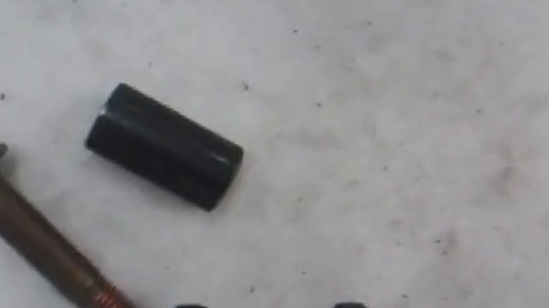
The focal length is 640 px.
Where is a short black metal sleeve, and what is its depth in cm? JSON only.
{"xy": [165, 145], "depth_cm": 14.5}
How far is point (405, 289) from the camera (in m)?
0.173
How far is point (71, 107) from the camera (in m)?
0.155
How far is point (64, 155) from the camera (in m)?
0.155
